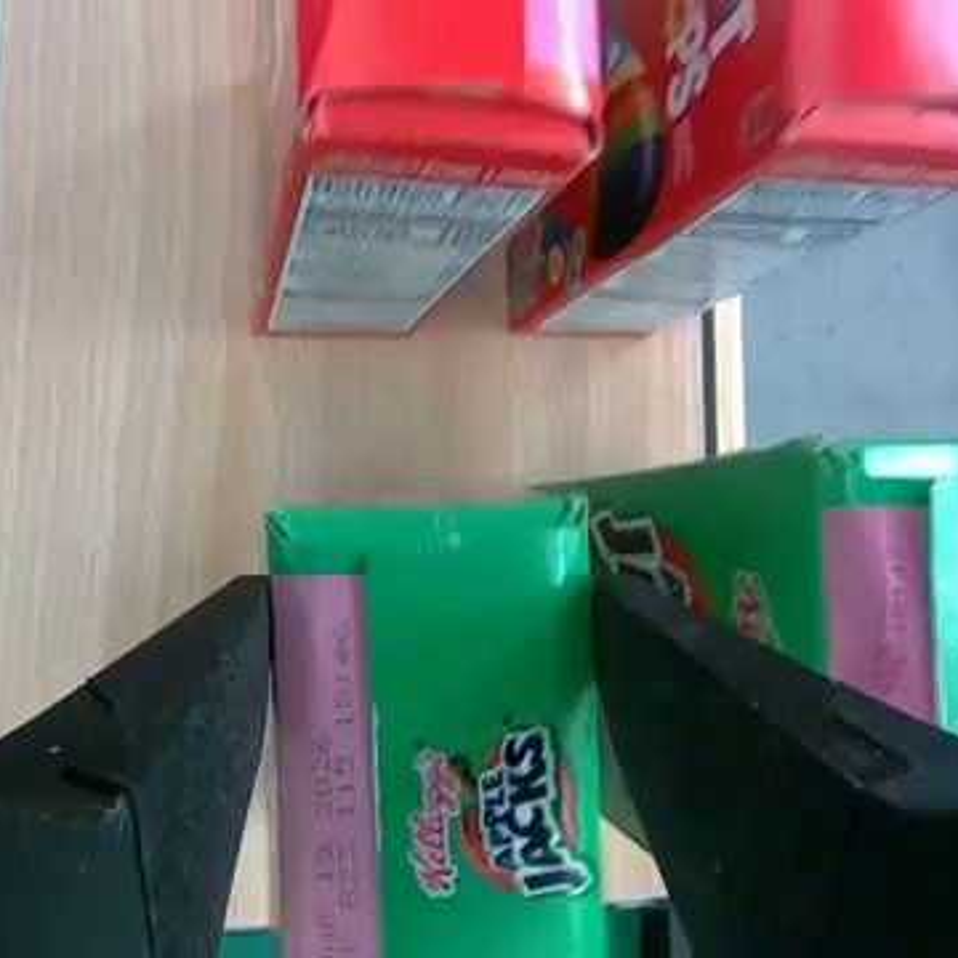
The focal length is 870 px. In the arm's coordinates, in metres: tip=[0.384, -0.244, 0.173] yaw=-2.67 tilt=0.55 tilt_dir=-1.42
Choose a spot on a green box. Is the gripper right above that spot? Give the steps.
Green box: pixel (440, 746)
Going straight down, the gripper lands at: (451, 626)
Offset right in the picture ~ -0.004 m
Offset up in the picture ~ -0.014 m
Picture right, in the arm's axes = (cos(yaw), sin(yaw)) = (cos(-2.67), sin(-2.67)) = (-0.891, -0.454)
Picture up, in the arm's axes = (-sin(yaw), cos(yaw)) = (0.454, -0.891)
Move = offset right * picture right + offset up * picture up = -0.004 * (-0.891, -0.454) + (-0.014) * (0.454, -0.891) = (-0.003, 0.014) m
Goal = tip + move = (0.384, -0.244) + (-0.003, 0.014) = (0.381, -0.230) m
Distance to move = sqrt((-0.003)**2 + 0.014**2) = 0.014 m
Lined up (within 0.02 m)? 0.014 < 0.02, so yes
